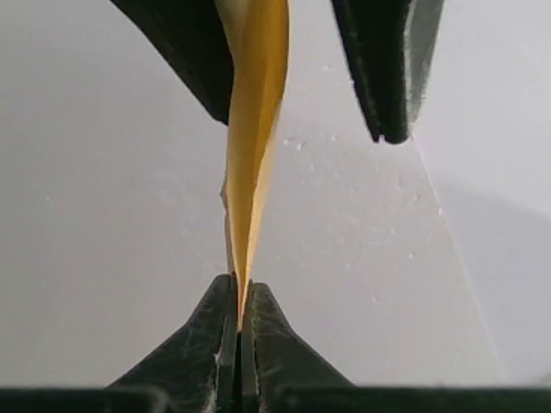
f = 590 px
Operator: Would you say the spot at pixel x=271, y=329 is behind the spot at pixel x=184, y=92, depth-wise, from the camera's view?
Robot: no
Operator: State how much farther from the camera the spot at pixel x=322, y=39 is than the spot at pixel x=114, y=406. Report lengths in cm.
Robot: The spot at pixel x=322, y=39 is 53.4 cm farther back.
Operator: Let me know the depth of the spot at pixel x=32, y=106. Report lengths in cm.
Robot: Estimated at 54.5 cm.
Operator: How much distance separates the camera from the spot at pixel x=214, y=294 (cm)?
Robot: It's roughly 12.5 cm from the lens.
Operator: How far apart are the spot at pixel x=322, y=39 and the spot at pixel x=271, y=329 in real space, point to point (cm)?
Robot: Looks like 50.0 cm.
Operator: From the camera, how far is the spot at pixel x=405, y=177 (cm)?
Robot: Maybe 63.3 cm.
